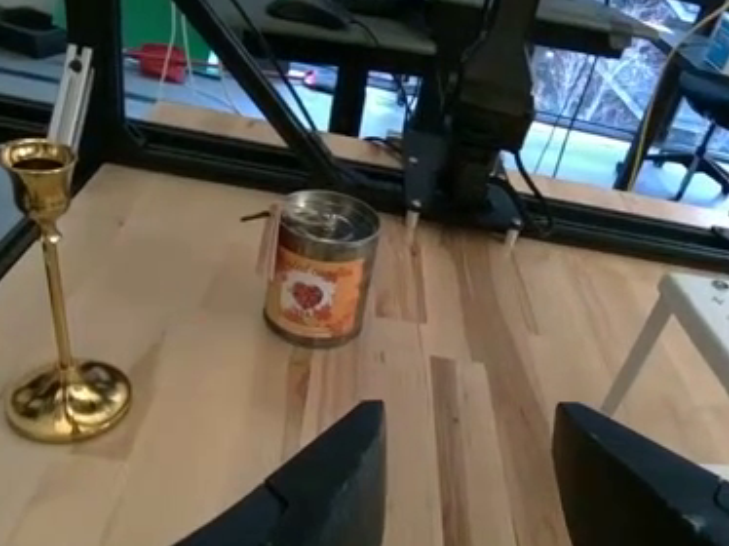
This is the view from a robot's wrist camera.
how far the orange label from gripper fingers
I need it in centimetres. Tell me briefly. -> 33.9 centimeters from the fingertips.
